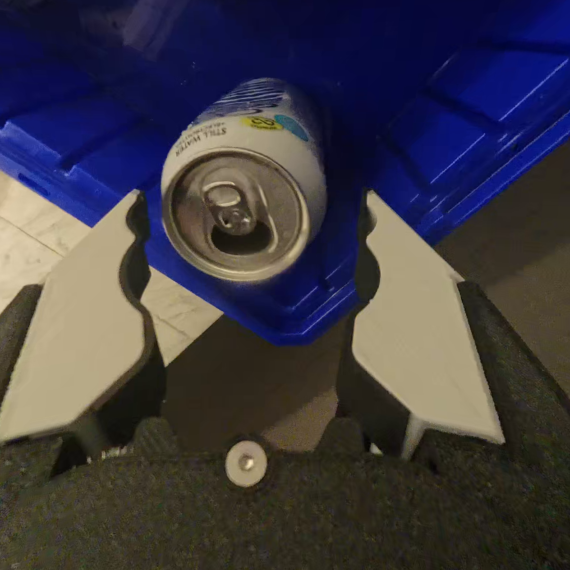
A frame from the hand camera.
### Is the separation between the blue plastic bin at column 483, row 102 and the camera under 0.09 metres?
Nope.

### How much further away from here is pixel column 543, row 215 than pixel column 490, row 447 (m)?
1.177 metres.

### How far from the camera would you say the opened silver drink can at column 239, row 210 is (m)?
0.125 metres.

### i need the depth for pixel column 553, row 304
Use m.
1.475 metres.

### In this picture, how far from the camera is pixel column 52, row 25 (m)?
0.186 metres.

